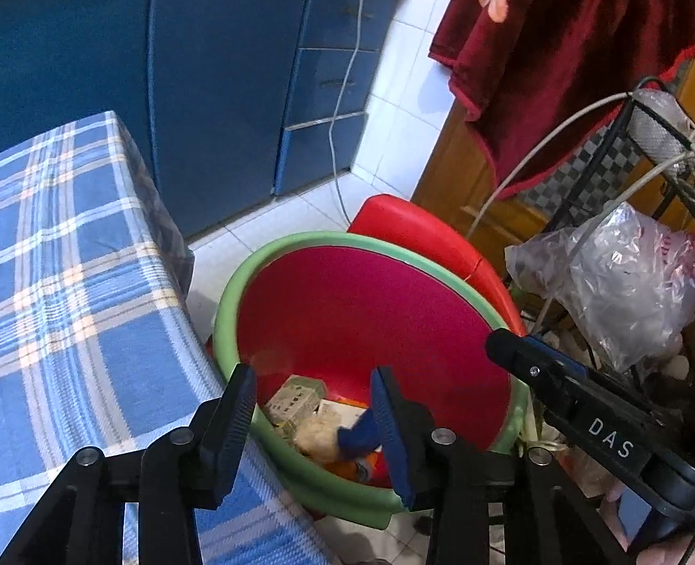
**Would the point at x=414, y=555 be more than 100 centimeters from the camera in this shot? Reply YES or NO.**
NO.

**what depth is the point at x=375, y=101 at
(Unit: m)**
1.042 meters.

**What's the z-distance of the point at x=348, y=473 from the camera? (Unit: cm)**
35.6 centimeters.

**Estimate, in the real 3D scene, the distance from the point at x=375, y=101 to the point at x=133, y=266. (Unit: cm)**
111.3 centimeters.

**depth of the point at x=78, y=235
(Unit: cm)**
15.4 centimeters.

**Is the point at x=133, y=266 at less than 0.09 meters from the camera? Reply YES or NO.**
NO.

